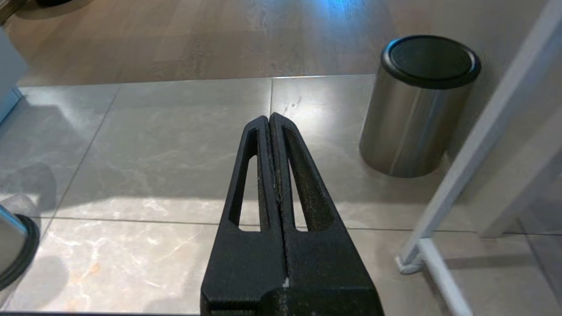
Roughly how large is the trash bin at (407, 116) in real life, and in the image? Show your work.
Physical span ≈ 35.9 cm
Edge pixels: (383, 173), (441, 37)
Apparent span = √((441 − 383)² + (173 − 37)²) = 148 px
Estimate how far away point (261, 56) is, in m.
1.312
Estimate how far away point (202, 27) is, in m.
1.499
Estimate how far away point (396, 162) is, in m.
0.854
